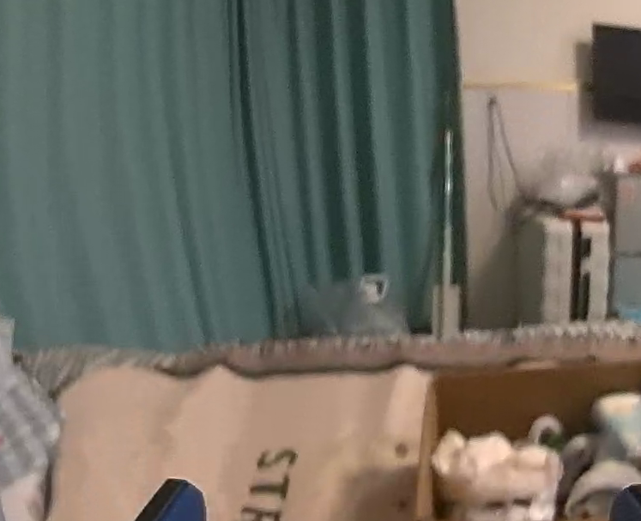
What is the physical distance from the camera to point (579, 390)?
1.341 feet

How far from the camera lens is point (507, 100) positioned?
6.717ft

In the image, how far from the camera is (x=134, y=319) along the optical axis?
133.2 cm

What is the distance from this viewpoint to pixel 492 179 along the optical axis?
2127mm

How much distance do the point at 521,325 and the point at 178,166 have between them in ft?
4.887

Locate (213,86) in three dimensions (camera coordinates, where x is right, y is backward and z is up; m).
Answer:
(-0.422, -1.933, 0.671)

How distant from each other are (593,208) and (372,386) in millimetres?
1491

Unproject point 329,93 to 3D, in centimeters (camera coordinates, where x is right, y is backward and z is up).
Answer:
(2.1, -222.4, 72.4)

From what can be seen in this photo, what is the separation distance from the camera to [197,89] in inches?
69.98

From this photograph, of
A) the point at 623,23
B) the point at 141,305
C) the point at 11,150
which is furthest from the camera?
the point at 623,23

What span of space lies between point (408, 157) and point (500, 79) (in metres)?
0.520

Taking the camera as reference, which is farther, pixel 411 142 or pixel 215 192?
pixel 411 142

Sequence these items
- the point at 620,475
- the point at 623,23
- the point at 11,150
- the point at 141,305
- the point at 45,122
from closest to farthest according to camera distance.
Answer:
the point at 620,475 < the point at 11,150 < the point at 45,122 < the point at 141,305 < the point at 623,23

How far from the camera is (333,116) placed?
2.234 metres

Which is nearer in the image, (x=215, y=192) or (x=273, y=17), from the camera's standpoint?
(x=215, y=192)

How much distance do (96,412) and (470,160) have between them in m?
1.914

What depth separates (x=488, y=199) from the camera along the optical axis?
2.146 meters

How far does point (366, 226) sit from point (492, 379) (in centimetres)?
190.4

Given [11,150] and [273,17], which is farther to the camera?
[273,17]

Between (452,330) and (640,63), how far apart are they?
4.668ft

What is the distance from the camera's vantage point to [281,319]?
2.421 meters

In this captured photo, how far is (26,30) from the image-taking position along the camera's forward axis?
0.912m

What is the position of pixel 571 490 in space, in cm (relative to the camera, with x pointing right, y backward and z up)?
(18.7, -33.7, -17.0)
